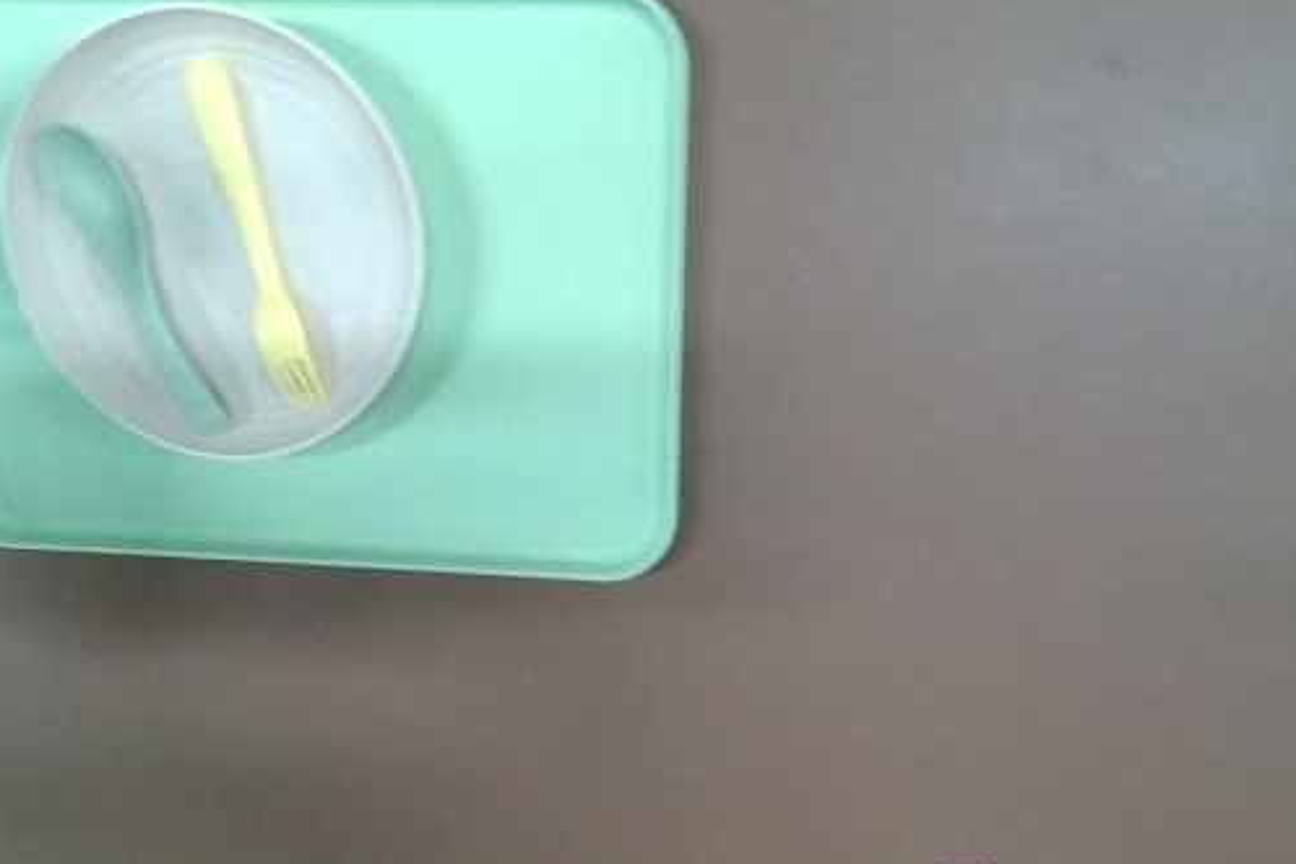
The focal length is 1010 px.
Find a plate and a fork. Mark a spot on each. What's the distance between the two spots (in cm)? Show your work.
Plate: at (337, 186), depth ≈ 45.6 cm
Fork: at (212, 87), depth ≈ 44.3 cm
Difference across the image ≈ 6.5 cm
Depth difference = 45.6 - 44.3 = 1.3 cm
Distance = √(difference across the image² + depth difference²) = √(6.5² + 1.3²) = 6.6 cm
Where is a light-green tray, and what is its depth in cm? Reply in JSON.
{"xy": [516, 446], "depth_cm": 48.2}
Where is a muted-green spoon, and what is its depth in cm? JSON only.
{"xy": [84, 173], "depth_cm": 44.6}
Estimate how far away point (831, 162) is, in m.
0.441
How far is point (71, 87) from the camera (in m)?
0.441
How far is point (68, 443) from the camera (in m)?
0.501
